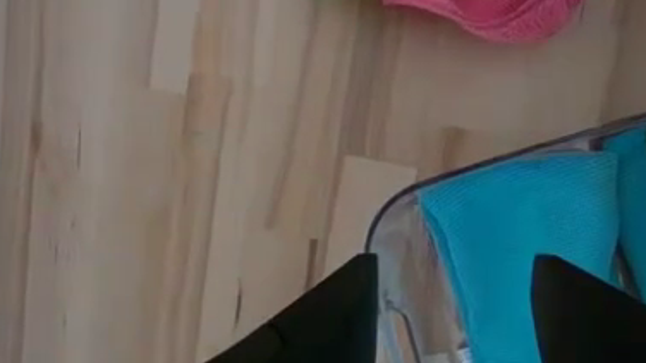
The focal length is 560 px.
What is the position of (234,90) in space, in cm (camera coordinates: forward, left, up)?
(32.5, 4.8, 5.1)

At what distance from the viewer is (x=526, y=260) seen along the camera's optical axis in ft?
0.812

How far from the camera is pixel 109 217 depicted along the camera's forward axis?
351mm

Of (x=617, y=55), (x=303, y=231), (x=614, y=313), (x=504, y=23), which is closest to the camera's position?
(x=614, y=313)

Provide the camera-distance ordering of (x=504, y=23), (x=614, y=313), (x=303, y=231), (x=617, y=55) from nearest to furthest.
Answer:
(x=614, y=313), (x=504, y=23), (x=617, y=55), (x=303, y=231)

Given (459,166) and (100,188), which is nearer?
(459,166)

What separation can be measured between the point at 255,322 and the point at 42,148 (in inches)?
6.36

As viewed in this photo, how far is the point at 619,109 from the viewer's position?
10.85 inches

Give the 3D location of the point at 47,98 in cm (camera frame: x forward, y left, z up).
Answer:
(35.2, 15.7, 4.8)

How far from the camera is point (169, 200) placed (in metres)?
0.341

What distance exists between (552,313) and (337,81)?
0.237 meters

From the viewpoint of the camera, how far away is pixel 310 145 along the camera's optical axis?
318mm

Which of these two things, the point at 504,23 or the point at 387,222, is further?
the point at 387,222

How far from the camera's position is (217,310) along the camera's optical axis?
341 millimetres

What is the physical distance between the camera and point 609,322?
0.070m

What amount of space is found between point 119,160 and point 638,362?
32.4cm

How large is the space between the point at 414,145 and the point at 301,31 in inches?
3.47

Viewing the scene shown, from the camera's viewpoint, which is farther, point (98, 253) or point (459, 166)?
point (98, 253)

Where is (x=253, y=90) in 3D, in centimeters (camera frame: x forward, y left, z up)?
(32.3, 3.7, 5.1)

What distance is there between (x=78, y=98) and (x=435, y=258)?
226 millimetres

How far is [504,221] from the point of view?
245 mm

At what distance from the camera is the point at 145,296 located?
351mm

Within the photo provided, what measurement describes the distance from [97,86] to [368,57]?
15.8 centimetres
